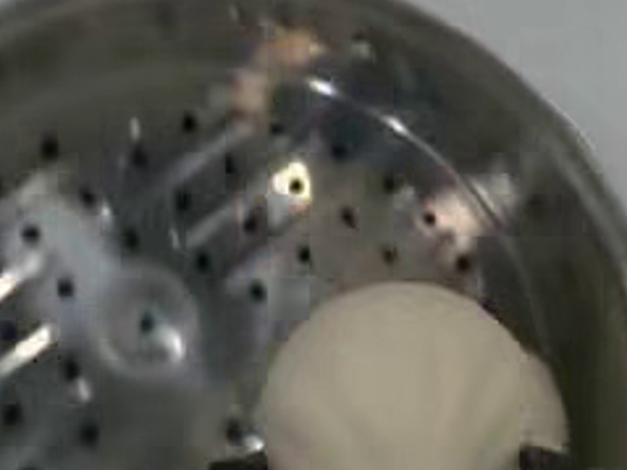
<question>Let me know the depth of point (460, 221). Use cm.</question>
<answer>Roughly 35.8 centimeters</answer>
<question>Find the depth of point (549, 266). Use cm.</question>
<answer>Roughly 34.0 centimeters</answer>
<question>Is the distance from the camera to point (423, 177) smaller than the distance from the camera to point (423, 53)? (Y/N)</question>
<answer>N</answer>
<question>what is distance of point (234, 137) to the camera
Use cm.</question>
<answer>Roughly 35.1 centimeters</answer>
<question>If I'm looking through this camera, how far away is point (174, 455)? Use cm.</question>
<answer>Roughly 31.4 centimeters</answer>
